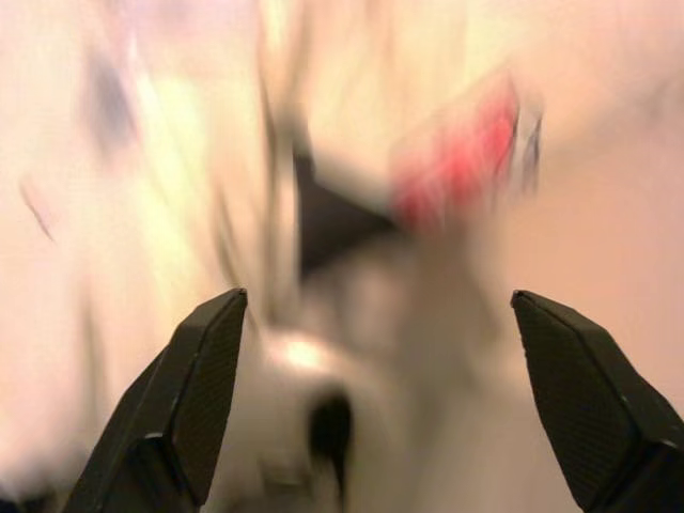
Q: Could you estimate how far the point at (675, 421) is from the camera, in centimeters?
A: 6.8 centimeters
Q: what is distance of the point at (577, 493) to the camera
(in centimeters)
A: 8.0 centimeters
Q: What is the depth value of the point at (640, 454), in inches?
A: 2.6 inches
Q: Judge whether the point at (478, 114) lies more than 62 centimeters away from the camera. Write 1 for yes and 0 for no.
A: 0
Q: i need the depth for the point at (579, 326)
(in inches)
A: 3.5 inches
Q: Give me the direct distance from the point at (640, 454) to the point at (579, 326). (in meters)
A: 0.027 meters
